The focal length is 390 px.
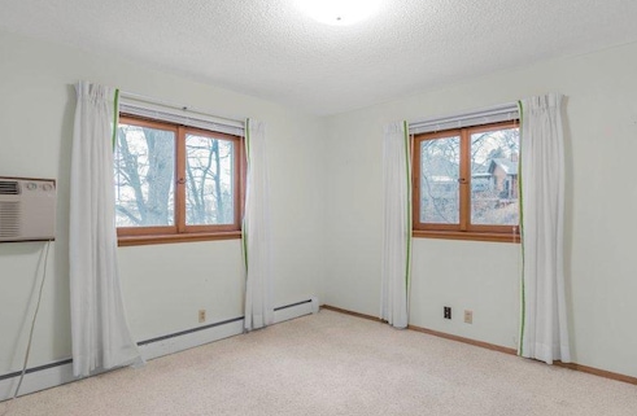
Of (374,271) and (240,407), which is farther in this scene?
(374,271)

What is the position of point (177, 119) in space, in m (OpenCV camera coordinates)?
(-1.23, -0.76, 3.29)

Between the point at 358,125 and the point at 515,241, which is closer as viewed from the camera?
the point at 515,241

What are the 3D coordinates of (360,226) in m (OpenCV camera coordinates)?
(0.45, 0.21, 4.41)

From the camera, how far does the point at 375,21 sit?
2.45 m

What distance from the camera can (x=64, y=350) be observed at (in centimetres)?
254

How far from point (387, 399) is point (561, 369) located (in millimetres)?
1466

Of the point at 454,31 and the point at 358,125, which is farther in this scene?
the point at 358,125

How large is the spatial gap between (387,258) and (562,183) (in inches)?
65.1

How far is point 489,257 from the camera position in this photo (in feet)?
11.5

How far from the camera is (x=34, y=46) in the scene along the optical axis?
2472mm

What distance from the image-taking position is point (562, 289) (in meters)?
3.03

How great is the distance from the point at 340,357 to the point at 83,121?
2.66 meters

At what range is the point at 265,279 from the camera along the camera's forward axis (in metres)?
3.87

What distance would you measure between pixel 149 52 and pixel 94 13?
0.58 metres

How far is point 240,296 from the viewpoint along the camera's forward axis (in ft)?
12.4

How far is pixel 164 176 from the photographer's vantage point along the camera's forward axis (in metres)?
3.28

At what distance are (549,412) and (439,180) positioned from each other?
2.14 metres

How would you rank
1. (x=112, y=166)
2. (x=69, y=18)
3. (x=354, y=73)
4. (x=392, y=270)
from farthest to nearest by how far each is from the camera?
(x=392, y=270) > (x=354, y=73) > (x=112, y=166) > (x=69, y=18)

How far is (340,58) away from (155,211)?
196 centimetres

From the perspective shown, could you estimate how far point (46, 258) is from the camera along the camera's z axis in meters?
2.47

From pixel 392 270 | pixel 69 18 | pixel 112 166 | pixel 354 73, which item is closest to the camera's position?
pixel 69 18

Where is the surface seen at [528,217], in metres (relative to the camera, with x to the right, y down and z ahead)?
(1.63, 0.08, 3.18)
